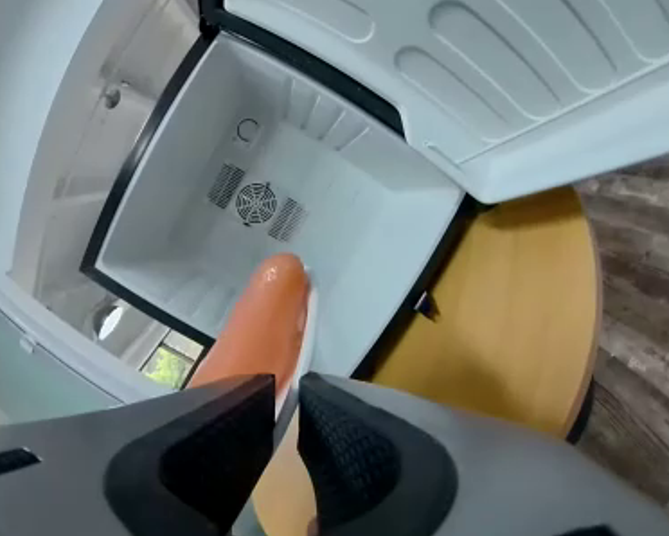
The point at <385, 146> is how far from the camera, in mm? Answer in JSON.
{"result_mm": 372}
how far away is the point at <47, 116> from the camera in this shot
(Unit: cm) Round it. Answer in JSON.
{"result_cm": 65}
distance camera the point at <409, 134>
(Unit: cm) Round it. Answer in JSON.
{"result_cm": 26}
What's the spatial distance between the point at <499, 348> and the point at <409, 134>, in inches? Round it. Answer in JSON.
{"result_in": 10}
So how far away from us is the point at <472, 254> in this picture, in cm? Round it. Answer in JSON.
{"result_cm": 38}
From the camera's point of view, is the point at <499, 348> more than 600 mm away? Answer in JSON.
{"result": false}
